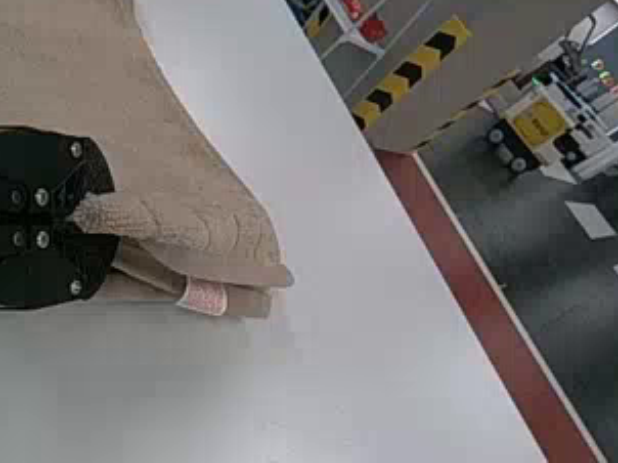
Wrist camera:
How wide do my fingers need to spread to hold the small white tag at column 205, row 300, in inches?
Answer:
That'd be about 0.7 in.
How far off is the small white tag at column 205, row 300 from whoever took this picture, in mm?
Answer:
Roughly 249 mm from the viewpoint.
